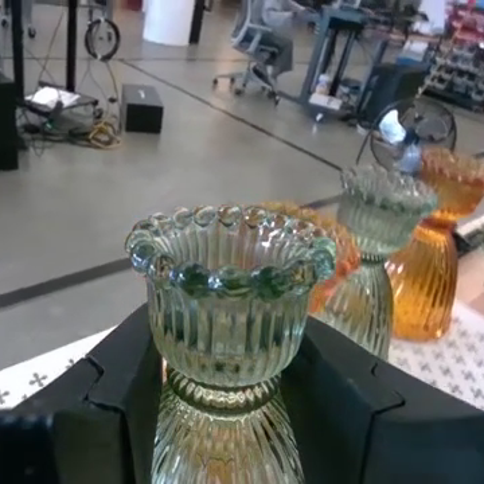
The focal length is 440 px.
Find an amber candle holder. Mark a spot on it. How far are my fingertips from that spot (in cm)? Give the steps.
Where the fingertips would meet: at (219, 322), depth ~ 11.0 cm
Amber candle holder: at (460, 176), depth ~ 20.9 cm
Forward = object depth - fingertip depth = 20.9 - 11.0 = 9.9 cm
Right of the fingertips ~ 12.6 cm
Down from the fingertips ~ -5.3 cm
Straight-line distance = sqrt(forward**2 + right**2 + down**2) = sqrt(9.9**2 + 12.6**2 + (-5.3)**2) = 16.9 cm
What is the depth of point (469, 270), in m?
0.577
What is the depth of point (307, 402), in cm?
8.2
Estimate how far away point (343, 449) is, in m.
0.068
